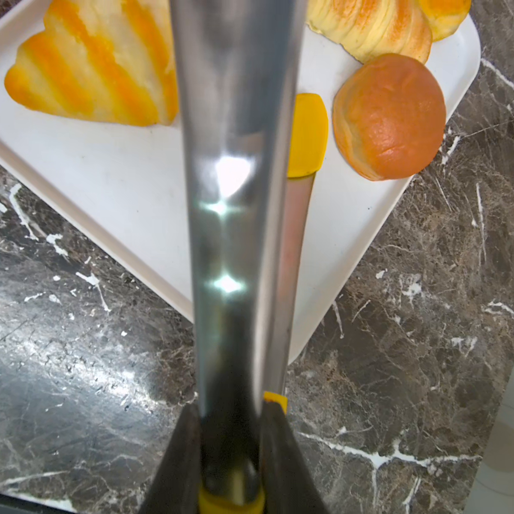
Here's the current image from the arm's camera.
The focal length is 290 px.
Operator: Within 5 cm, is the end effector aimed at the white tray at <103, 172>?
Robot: No
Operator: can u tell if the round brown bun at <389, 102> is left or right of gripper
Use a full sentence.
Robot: The round brown bun at <389, 102> lies to the gripper's right.
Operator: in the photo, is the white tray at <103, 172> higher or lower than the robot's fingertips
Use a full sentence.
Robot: The white tray at <103, 172> is higher in the photo.
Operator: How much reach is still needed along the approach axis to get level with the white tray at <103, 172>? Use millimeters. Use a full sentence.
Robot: Along the gripper's pointing direction, the white tray at <103, 172> lies ahead of the fingertips by 124 mm.
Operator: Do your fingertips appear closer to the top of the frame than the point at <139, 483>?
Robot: Yes.
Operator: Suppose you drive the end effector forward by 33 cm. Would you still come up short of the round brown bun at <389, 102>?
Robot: No
